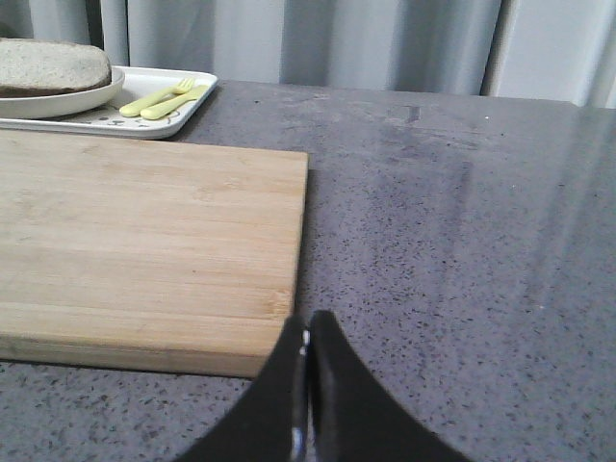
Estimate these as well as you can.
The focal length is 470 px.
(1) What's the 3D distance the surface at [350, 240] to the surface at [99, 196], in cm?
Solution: 16.4 cm.
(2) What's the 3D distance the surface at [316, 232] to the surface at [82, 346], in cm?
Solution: 16.0 cm.
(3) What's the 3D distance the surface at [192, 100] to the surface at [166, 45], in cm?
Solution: 19.5 cm.
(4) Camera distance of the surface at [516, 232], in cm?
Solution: 33.2 cm.
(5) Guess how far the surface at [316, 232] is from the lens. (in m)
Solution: 0.314 m.
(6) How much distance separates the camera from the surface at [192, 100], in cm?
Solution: 57.5 cm.
